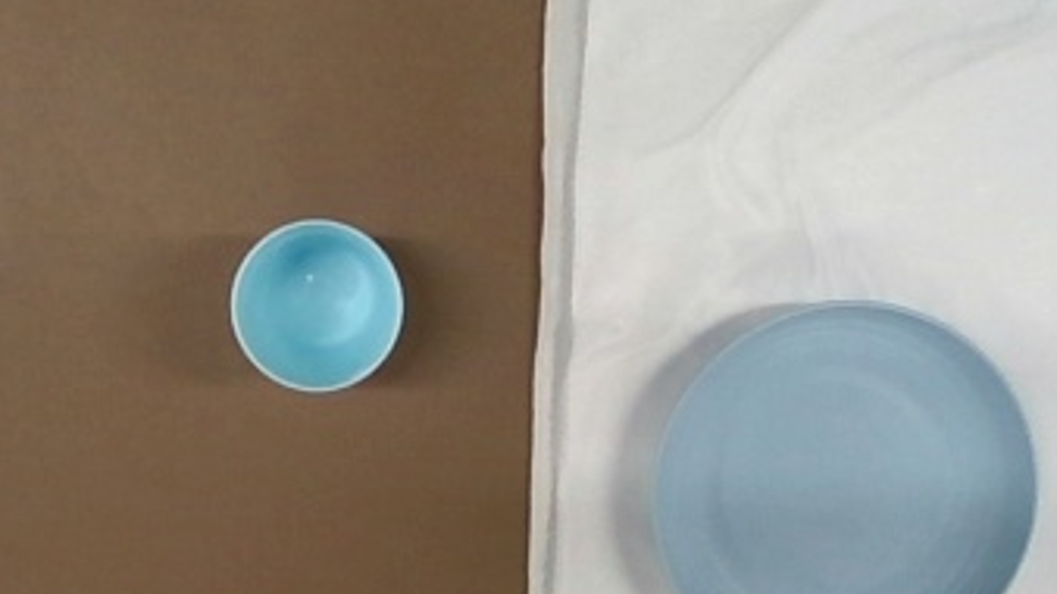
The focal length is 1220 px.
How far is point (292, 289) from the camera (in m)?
0.621
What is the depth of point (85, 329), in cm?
62.5
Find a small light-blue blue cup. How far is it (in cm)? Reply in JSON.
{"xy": [317, 292], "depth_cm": 62.2}
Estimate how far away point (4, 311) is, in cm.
62.4
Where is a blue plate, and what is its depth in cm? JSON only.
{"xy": [845, 486], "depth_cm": 62.7}
